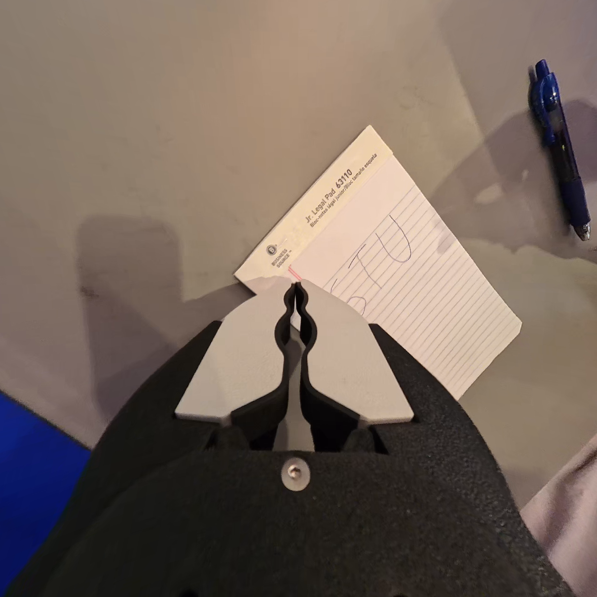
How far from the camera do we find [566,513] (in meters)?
0.263

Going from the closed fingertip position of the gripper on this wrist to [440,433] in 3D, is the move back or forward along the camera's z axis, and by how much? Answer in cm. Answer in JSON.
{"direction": "back", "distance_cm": 8.3}

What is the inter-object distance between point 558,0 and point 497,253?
18.0 cm

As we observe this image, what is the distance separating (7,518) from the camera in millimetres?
96

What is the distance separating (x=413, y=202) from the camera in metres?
0.175

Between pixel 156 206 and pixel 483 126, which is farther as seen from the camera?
pixel 483 126

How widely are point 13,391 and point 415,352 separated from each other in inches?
9.98

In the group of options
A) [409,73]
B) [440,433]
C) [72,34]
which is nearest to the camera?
[440,433]

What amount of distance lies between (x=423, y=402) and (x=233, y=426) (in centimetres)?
5.1

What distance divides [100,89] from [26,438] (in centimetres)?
17.9

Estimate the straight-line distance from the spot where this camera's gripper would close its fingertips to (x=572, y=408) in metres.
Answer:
0.316

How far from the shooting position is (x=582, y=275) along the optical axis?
0.225m

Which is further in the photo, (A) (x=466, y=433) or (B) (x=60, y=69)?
(B) (x=60, y=69)

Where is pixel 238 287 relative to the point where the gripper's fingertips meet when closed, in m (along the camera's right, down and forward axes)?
(-0.037, 0.001, 0.012)

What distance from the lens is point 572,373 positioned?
24.2 centimetres

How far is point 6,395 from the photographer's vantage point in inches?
5.36

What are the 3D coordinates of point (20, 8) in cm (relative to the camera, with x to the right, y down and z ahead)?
(-12.7, -13.2, 11.4)

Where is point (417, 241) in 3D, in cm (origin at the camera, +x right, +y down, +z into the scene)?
(8.6, -4.1, 18.1)

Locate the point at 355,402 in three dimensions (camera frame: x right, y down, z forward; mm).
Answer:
(15, 28, 68)

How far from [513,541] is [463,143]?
218 millimetres

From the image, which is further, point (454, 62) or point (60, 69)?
point (454, 62)

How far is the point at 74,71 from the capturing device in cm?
12.2

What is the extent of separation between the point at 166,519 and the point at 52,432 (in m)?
0.155

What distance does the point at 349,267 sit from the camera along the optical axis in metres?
0.171

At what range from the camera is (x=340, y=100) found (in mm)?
154

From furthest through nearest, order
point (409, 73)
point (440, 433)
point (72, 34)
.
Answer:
point (409, 73)
point (72, 34)
point (440, 433)

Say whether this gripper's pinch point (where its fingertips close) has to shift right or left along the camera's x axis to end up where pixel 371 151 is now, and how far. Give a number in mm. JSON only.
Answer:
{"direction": "right", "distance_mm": 48}
